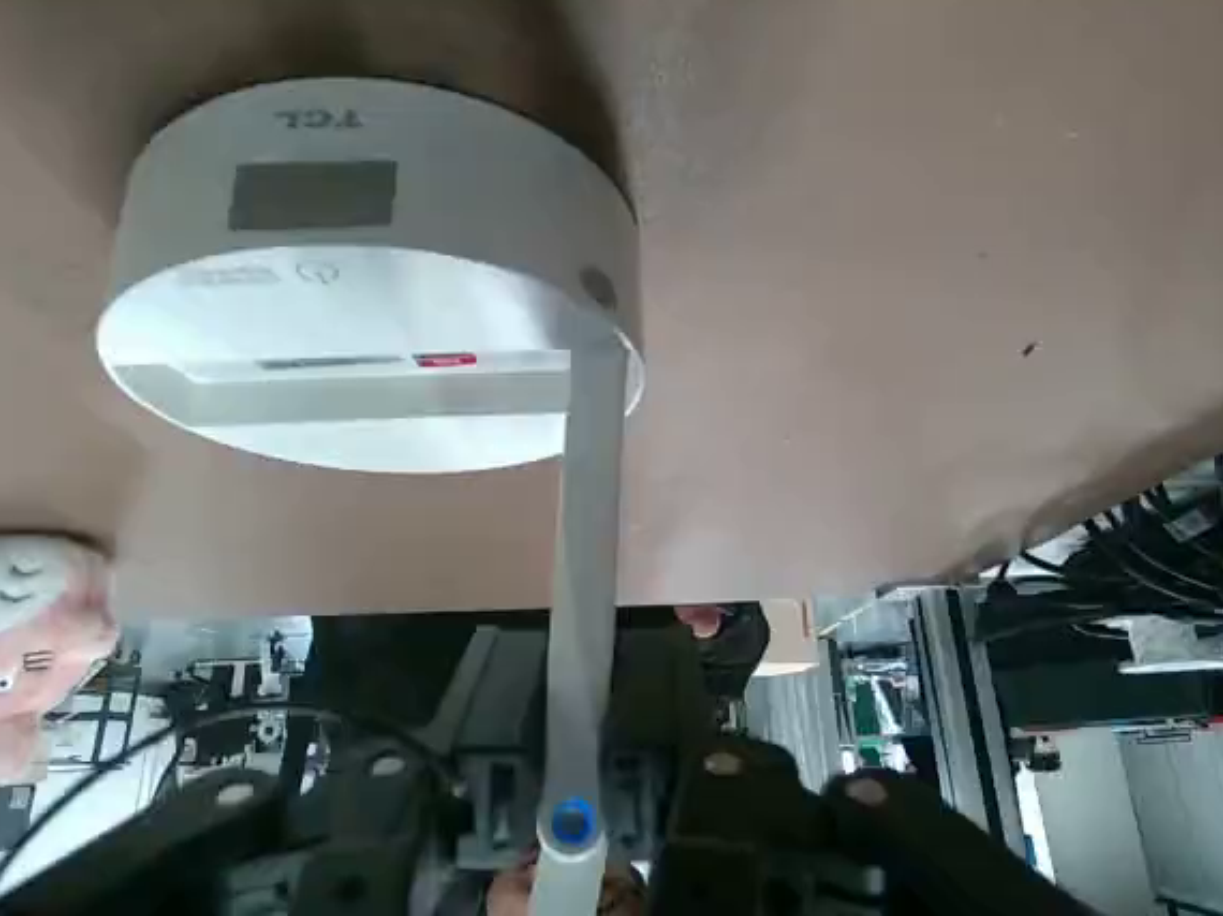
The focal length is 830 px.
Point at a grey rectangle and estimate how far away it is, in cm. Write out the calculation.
Position in the image: (275, 196)
Opposite edges: (232, 196), (393, 196)
Apparent span = 393 − 232 = 161 px
Actual span ≈ 2.7 cm
Depth = focal length × actual span ÷ apparent span = 830 × 2.7 ÷ 161 = 13.9 cm
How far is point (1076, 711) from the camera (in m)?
4.362
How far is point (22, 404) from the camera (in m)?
0.270
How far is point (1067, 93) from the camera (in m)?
0.163
